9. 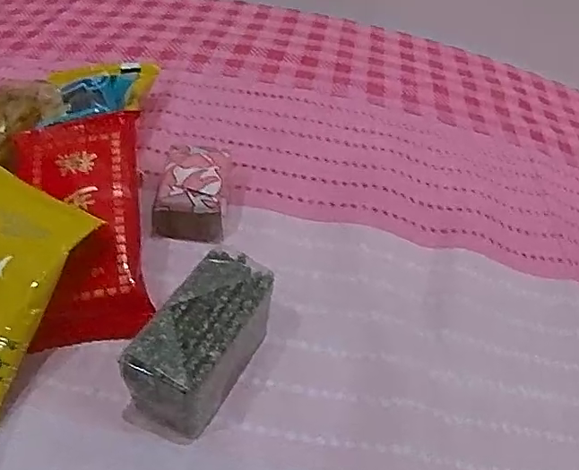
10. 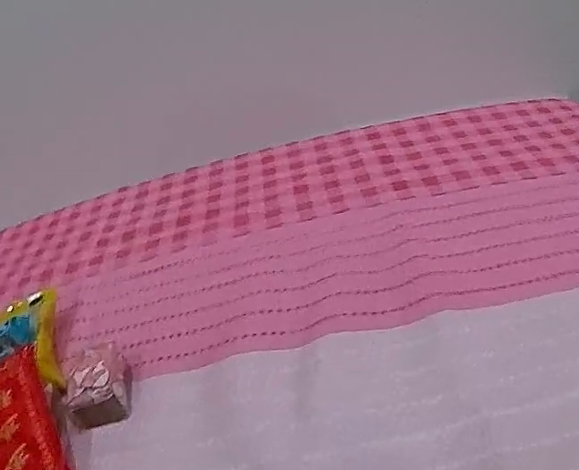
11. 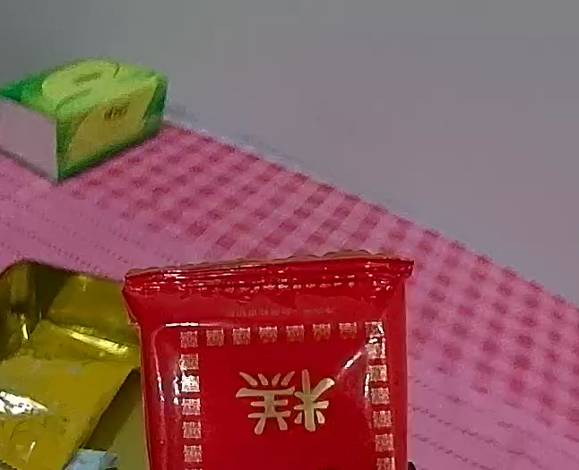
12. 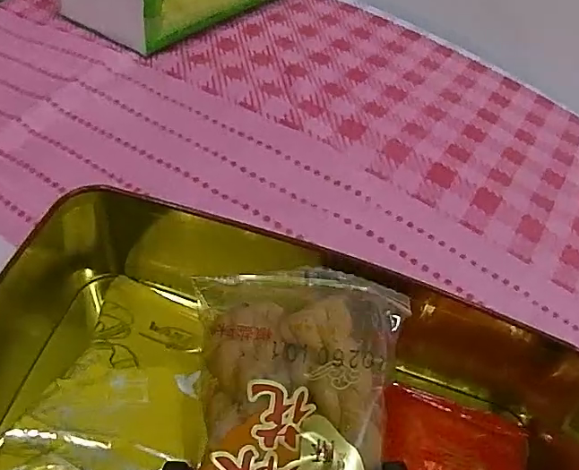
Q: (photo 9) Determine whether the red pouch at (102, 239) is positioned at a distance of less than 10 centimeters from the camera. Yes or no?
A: no
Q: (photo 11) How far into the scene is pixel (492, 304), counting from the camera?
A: about 41.7 centimeters
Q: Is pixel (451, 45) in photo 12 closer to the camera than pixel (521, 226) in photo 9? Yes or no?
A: no
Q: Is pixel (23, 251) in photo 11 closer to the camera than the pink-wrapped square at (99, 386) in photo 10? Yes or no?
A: no
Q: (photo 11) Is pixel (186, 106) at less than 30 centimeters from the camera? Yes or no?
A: no
